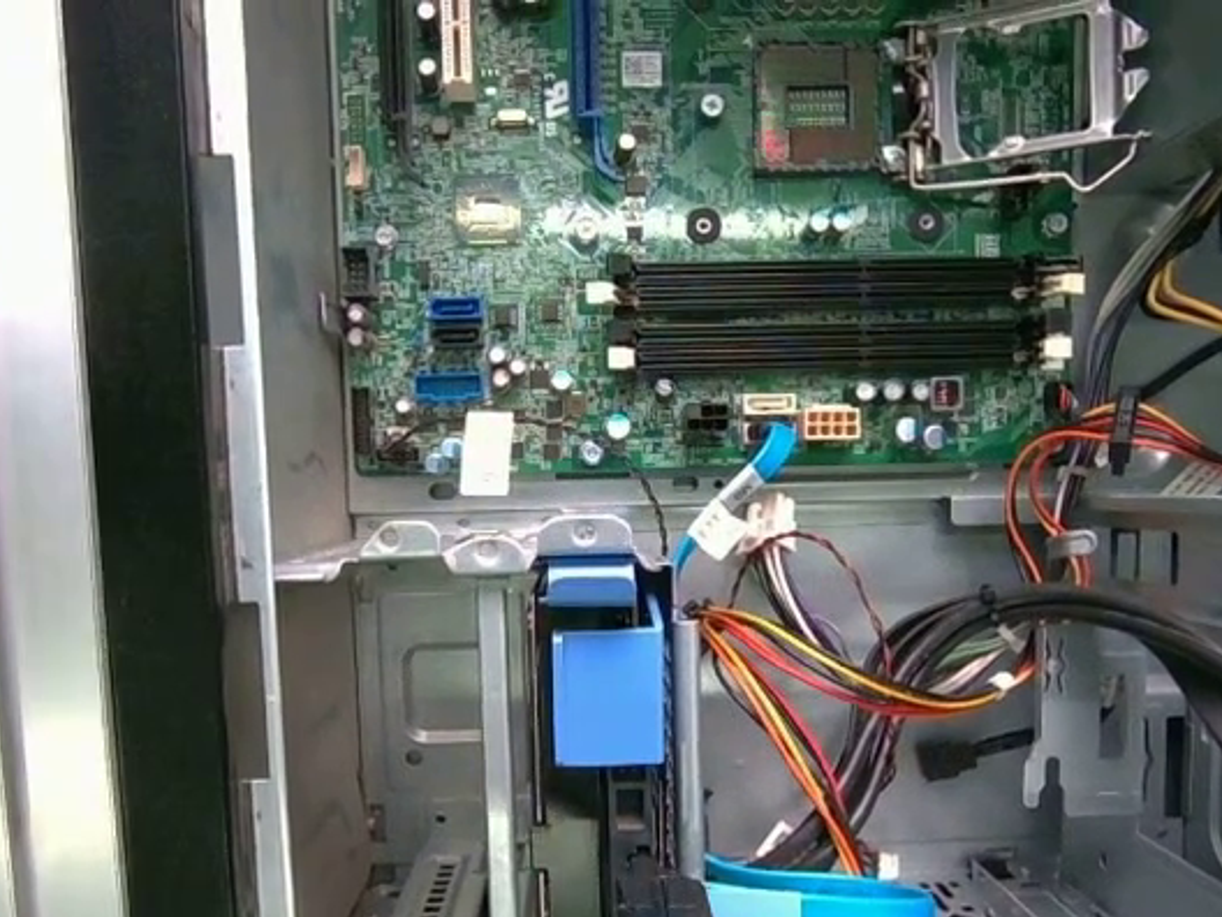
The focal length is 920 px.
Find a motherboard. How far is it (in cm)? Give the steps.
Position in the image: (637, 232)
Edge pixels: (341, 238), (1070, 238)
Size in pixels = 1070 − 341 = 729 px
True size ≈ 24.3 cm
Depth = focal length × true size / size in pixels = 920 × 24.3 / 729 = 30.7 cm
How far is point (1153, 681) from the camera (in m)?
0.326
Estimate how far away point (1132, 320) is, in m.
0.318
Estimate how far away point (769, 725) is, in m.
0.258
